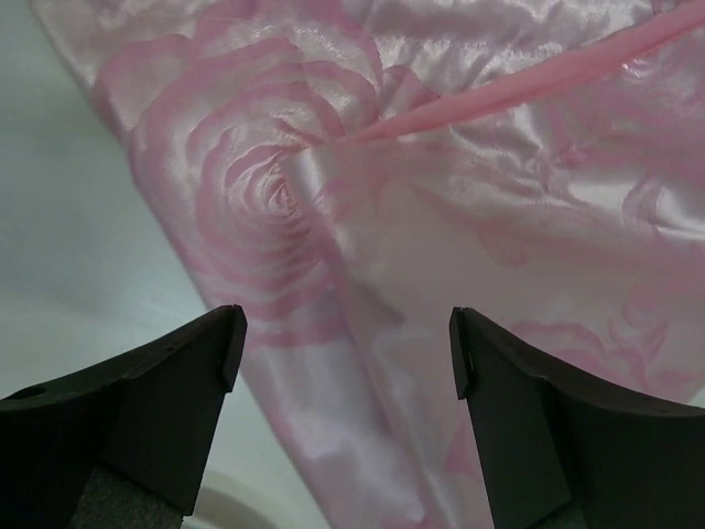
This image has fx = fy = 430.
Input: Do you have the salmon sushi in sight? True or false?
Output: false
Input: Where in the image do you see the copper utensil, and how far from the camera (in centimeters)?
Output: I'd need a view that shows the copper utensil, and this one doesn't.
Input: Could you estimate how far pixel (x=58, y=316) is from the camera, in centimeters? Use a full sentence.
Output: Relative to the camera, pixel (x=58, y=316) sits at a depth of 20.9 centimetres.
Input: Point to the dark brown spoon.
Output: I can't find the dark brown spoon in this picture.
